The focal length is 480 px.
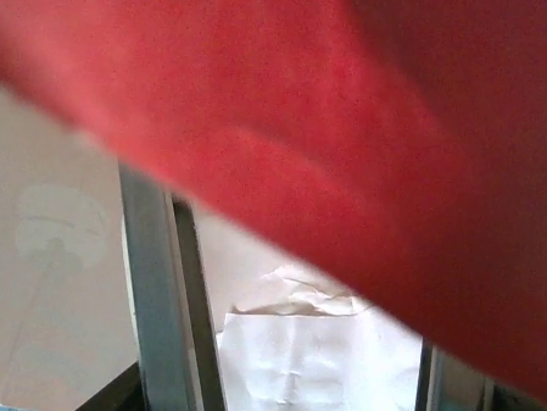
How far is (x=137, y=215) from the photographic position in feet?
0.280

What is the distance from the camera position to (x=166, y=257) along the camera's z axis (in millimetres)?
82

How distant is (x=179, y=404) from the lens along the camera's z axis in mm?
76

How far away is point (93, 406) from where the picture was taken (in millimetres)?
69

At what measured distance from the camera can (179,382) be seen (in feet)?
0.250

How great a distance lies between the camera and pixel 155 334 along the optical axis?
7.8 cm

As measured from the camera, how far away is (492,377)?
0.075m

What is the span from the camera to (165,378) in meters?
0.076

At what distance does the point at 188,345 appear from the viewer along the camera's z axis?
7.9 cm
